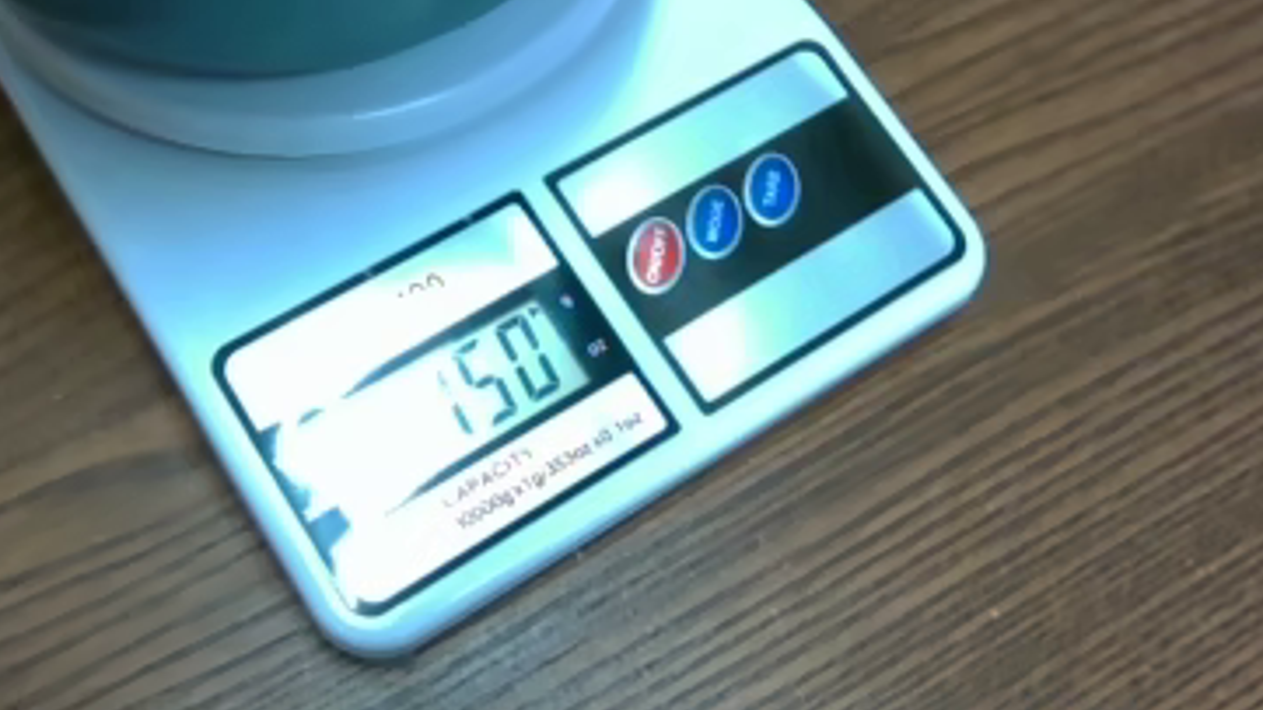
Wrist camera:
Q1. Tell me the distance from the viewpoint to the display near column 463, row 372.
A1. 8.2 in

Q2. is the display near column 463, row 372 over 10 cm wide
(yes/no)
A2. No

